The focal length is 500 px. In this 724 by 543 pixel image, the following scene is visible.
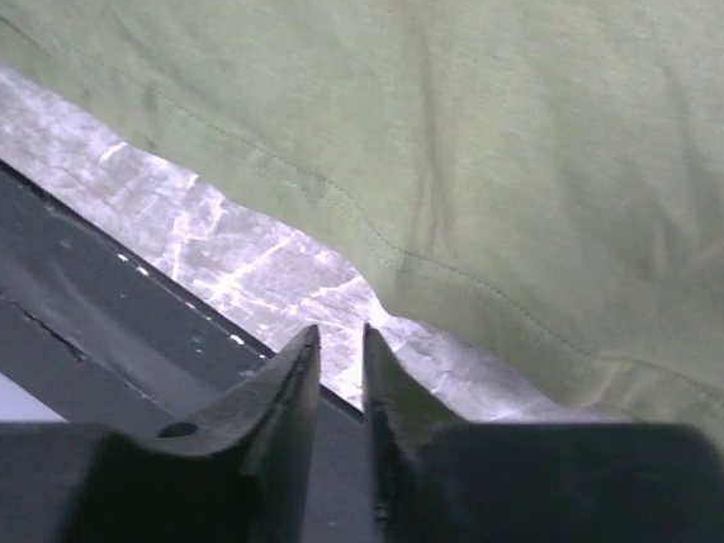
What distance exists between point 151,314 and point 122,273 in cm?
2.2

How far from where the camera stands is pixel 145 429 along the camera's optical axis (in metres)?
0.253

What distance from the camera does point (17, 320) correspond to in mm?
253

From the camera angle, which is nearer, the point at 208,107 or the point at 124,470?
the point at 124,470

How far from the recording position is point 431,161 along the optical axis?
0.545ft

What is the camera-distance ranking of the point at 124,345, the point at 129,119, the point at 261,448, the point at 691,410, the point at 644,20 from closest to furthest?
1. the point at 261,448
2. the point at 644,20
3. the point at 691,410
4. the point at 129,119
5. the point at 124,345

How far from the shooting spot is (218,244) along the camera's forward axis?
0.671ft

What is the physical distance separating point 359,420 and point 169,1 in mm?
177

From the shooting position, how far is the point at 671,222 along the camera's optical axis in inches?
5.95

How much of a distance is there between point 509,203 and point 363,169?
5.1 centimetres

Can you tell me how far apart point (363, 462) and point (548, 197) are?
138 millimetres

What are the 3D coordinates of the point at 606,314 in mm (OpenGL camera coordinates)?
(82, -14, -167)

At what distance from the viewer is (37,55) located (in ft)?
0.649

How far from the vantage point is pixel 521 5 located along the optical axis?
0.142 meters

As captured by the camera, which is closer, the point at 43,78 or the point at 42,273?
the point at 43,78

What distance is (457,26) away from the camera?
0.490 feet

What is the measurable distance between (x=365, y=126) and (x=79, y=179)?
0.435ft

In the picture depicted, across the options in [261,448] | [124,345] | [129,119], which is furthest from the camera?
[124,345]

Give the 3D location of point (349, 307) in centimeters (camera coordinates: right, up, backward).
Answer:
(-0.5, -1.4, -19.7)

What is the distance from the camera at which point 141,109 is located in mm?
193

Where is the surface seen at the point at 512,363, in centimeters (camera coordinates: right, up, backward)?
(5.6, -3.4, -18.4)

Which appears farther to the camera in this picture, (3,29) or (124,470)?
(3,29)

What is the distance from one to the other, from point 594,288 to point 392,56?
100 millimetres
